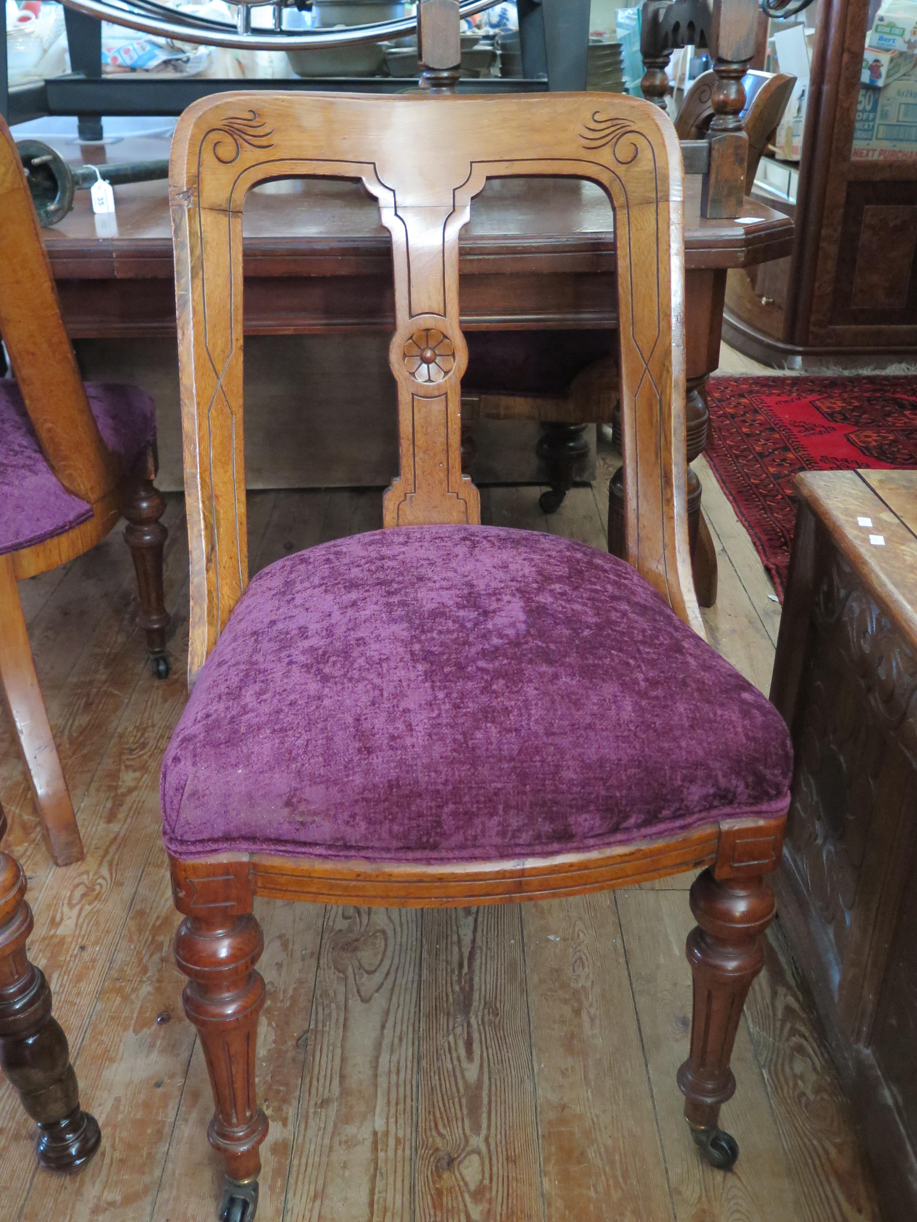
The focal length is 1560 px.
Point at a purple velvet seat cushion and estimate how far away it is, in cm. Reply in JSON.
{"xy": [460, 708], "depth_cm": 123.6}
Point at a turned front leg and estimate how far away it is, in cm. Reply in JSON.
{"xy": [720, 997], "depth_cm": 134.3}
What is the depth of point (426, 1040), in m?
1.57
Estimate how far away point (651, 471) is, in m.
1.49
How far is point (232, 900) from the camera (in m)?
1.25
